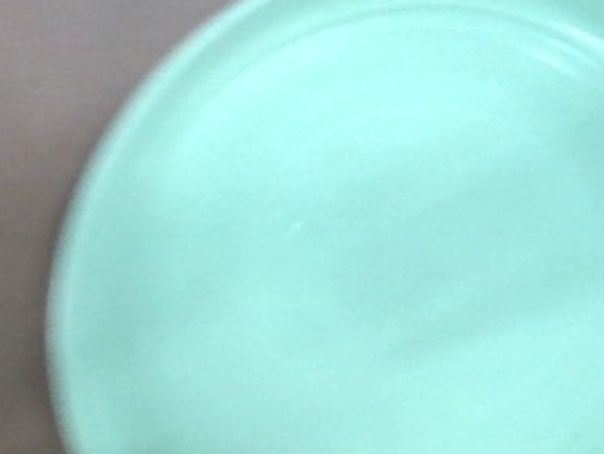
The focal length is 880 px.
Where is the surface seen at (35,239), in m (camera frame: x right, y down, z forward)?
(-0.073, 0.003, 0.235)

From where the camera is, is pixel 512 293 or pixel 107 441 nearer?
pixel 107 441

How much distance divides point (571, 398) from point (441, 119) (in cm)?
9.1

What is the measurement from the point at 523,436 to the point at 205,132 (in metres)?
0.128

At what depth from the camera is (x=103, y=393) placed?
22.8 centimetres

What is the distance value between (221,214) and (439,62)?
2.81 inches

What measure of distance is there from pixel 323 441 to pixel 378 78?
0.338 feet

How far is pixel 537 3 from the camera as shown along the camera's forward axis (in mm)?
232

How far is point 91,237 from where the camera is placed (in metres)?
0.219

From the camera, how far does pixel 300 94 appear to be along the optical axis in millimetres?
237

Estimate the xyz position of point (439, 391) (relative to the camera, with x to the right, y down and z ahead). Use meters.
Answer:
(0.039, 0.047, 0.256)

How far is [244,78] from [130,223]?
4.8cm

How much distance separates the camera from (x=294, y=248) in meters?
0.244

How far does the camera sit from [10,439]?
24.2 cm

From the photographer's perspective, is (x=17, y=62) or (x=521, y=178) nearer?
(x=17, y=62)

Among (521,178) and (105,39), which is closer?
(105,39)

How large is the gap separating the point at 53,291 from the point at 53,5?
7.7cm

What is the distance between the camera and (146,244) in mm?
234

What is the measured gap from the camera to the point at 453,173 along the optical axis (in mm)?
247

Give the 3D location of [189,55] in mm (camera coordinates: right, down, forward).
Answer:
(-27, -41, 210)

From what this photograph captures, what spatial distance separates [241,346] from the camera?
0.246m
